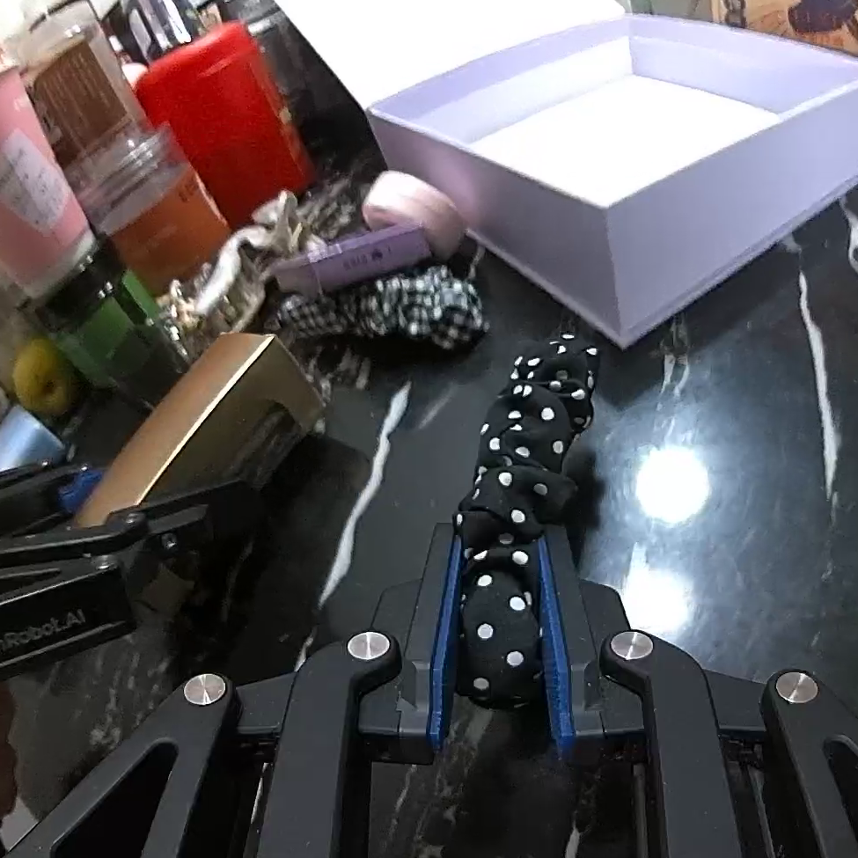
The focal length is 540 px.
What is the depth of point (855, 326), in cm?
17.3
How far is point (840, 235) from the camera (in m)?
0.21
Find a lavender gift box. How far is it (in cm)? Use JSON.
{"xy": [620, 155], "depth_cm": 28.8}
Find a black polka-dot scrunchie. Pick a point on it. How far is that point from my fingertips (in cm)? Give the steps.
Where the fingertips would meet: at (504, 545), depth ≈ 12.9 cm
Black polka-dot scrunchie: at (532, 425), depth ≈ 13.2 cm
Ahead = object depth - fingertip depth = 13.2 - 12.9 = 0.3 cm
Right of the fingertips ≈ 0.7 cm
Down from the fingertips ≈ -3.0 cm
Distance = √(ahead² + right² + down²) = √(0.3² + 0.7² + (-3.0)²) = 3.1 cm
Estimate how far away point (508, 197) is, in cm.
20.5
